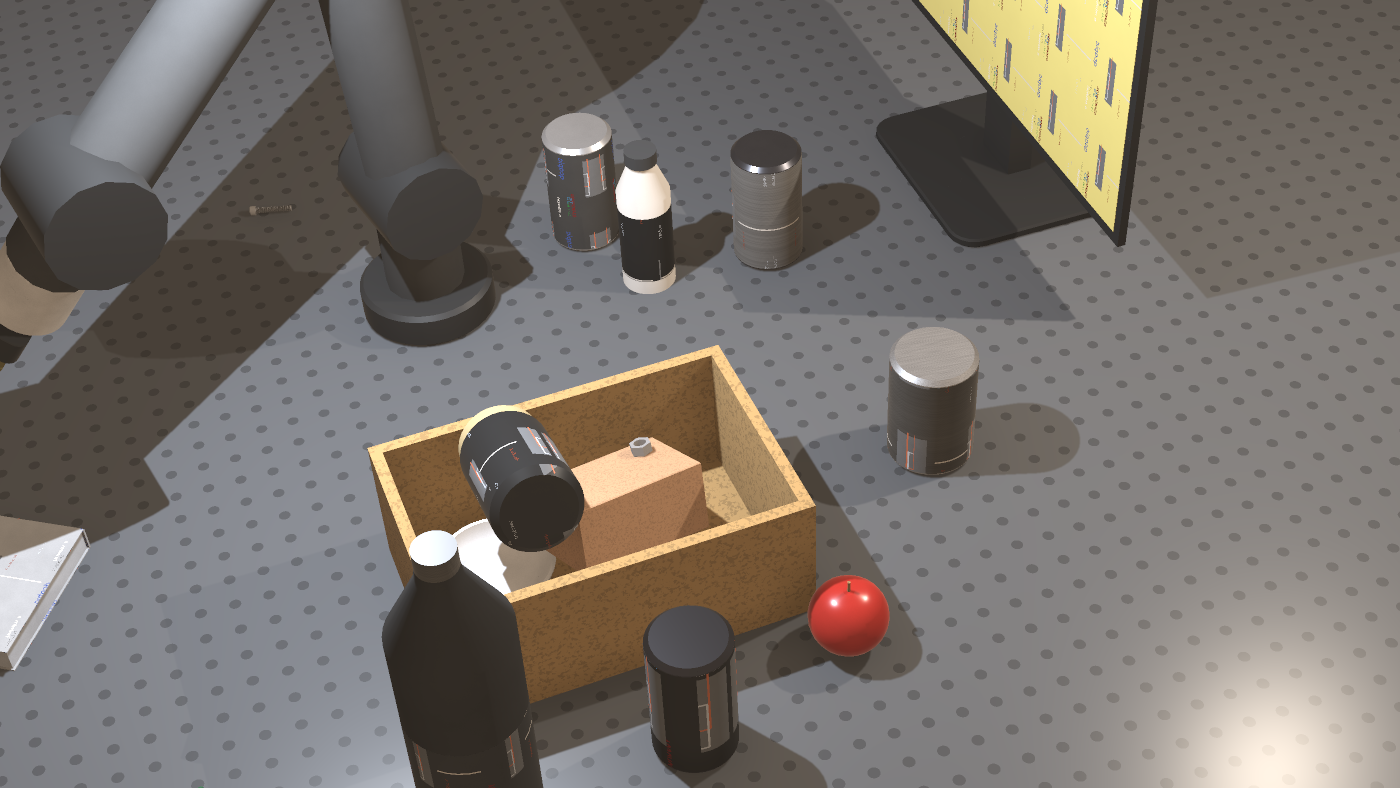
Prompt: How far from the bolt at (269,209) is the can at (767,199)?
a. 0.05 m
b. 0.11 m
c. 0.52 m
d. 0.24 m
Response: c. 0.52 m

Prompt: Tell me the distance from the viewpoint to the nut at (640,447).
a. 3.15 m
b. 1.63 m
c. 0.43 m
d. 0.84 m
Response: b. 1.63 m

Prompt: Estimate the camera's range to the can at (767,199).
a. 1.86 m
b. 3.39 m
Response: a. 1.86 m

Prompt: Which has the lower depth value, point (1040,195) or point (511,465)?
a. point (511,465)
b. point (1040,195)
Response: a. point (511,465)

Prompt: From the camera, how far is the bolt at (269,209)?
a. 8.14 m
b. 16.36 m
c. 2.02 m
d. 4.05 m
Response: c. 2.02 m

